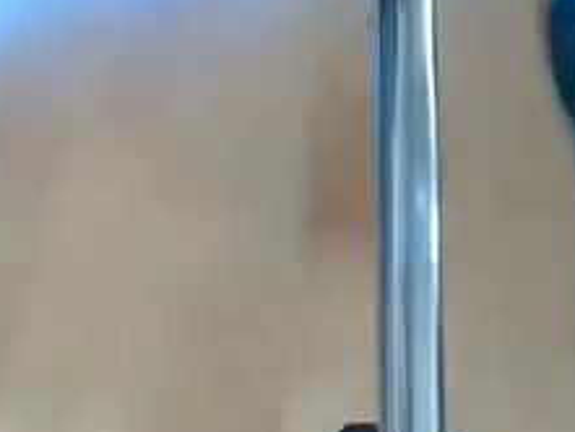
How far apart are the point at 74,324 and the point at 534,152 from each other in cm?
16.2

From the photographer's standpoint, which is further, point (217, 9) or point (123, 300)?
point (217, 9)

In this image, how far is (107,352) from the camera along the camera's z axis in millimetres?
262

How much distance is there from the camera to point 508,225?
26.3 cm

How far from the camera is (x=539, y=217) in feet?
0.859

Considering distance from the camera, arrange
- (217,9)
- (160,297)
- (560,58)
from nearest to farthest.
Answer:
(160,297) < (560,58) < (217,9)

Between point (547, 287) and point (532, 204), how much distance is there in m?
0.035

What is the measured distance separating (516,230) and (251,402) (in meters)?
0.098

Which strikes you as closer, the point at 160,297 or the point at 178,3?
the point at 160,297

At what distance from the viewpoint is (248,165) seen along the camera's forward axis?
0.311m

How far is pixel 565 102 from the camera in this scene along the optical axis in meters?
0.298

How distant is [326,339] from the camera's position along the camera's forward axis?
0.246 meters

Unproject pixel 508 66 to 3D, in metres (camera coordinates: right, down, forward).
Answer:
(0.082, -0.055, 0.319)

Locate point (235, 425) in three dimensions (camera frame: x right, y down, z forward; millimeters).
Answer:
(-15, 59, 232)

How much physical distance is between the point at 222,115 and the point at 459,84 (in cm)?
9.1

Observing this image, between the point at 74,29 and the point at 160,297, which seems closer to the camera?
the point at 160,297

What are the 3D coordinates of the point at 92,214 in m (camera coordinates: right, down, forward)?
(-0.071, 0.000, 0.310)

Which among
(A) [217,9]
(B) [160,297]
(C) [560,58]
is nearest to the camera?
(B) [160,297]

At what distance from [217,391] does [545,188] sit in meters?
0.122

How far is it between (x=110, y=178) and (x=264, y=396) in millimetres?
124

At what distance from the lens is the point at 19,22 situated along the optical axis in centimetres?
42.3

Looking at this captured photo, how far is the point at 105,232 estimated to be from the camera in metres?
0.302

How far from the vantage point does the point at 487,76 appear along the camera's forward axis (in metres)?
0.317
